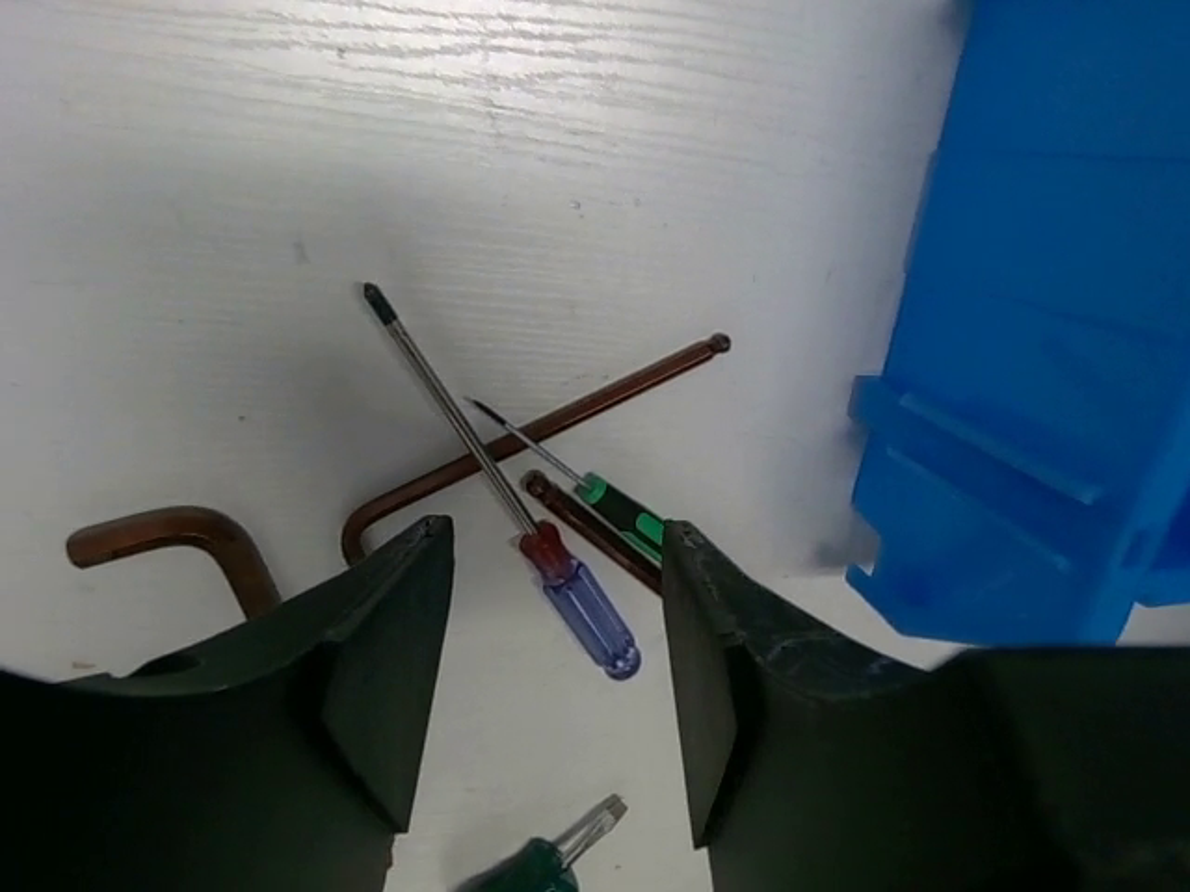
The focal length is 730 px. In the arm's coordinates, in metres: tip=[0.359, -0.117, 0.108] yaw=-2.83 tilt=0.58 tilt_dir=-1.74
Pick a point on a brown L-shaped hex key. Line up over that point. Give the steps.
Brown L-shaped hex key: pixel (209, 530)
Where the gripper would land: (482, 403)
Gap right in the picture ≈ -0.085 m
Gap up in the picture ≈ -0.032 m
Picture right, in the arm's axes = (cos(yaw), sin(yaw)) = (cos(-2.83), sin(-2.83)) = (-0.952, -0.307)
Picture up, in the arm's axes = (-sin(yaw), cos(yaw)) = (0.307, -0.952)
Move = gap right × picture right + gap up × picture up = -0.085 × (-0.952, -0.307) + (-0.032) × (0.307, -0.952) = (0.071, 0.057) m
Goal = tip + move = (0.359, -0.117) + (0.071, 0.057) = (0.430, -0.060) m
Distance to move = √(0.071² + 0.057²) = 0.091 m
Lined up already (within 0.02 m)? 0.091 ≥ 0.02, so no
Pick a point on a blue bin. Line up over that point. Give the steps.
Blue bin: pixel (1023, 487)
Where the gripper would land: (482, 403)
Gap right in the picture ≈ 0.133 m
Gap up in the picture ≈ -0.009 m
Picture right, in the arm's axes = (cos(yaw), sin(yaw)) = (cos(-2.83), sin(-2.83)) = (-0.952, -0.307)
Picture up, in the arm's axes = (-sin(yaw), cos(yaw)) = (0.307, -0.952)
Move = gap right × picture right + gap up × picture up = 0.133 × (-0.952, -0.307) + (-0.009) × (0.307, -0.952) = (-0.129, -0.032) m
Goal = tip + move = (0.359, -0.117) + (-0.129, -0.032) = (0.230, -0.149) m
Distance to move = √((-0.129)² + (-0.032)²) = 0.133 m
Lined up already (within 0.02 m)? 0.133 ≥ 0.02, so no
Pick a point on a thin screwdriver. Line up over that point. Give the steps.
Thin screwdriver: pixel (571, 590)
Where the gripper would land: (482, 403)
Gap right in the picture ≈ 0.030 m
Gap up in the picture ≈ -0.071 m
Picture right, in the arm's axes = (cos(yaw), sin(yaw)) = (cos(-2.83), sin(-2.83)) = (-0.952, -0.307)
Picture up, in the arm's axes = (-sin(yaw), cos(yaw)) = (0.307, -0.952)
Move = gap right × picture right + gap up × picture up = 0.030 × (-0.952, -0.307) + (-0.071) × (0.307, -0.952) = (-0.050, 0.058) m
Goal = tip + move = (0.359, -0.117) + (-0.050, 0.058) = (0.309, -0.059) m
Distance to move = √((-0.050)² + 0.058²) = 0.077 m
Lined up already (within 0.02 m)? 0.077 ≥ 0.02, so no
